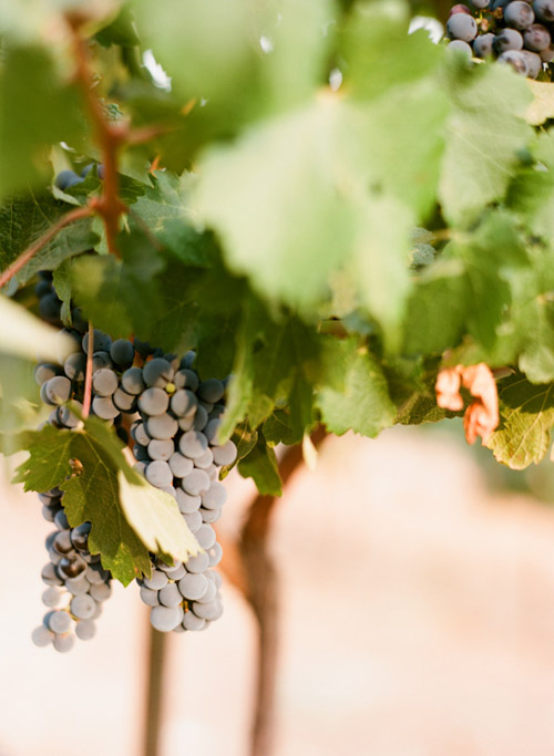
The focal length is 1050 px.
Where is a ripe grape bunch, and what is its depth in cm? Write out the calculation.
Position in the image: (160, 459)
Endpoints: (133, 343), (156, 629)
Apparent size = √((156 − 133)² + (629 − 343)²) = 287 px
True size ≈ 18.4 cm
Depth = focal length × true size / apparent size = 1050 × 18.4 / 287 = 67.3 cm
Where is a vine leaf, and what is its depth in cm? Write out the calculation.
Position in the image: (103, 497)
Endpoints: (34, 431), (185, 559)
Apparent size = √((185 − 34)² + (559 − 431)²) = 198 px
True size ≈ 12.1 cm
Depth = focal length × true size / apparent size = 1050 × 12.1 / 198 = 64.2 cm
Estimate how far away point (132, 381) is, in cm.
64.2
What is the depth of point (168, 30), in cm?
41.9
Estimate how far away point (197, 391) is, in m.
0.644
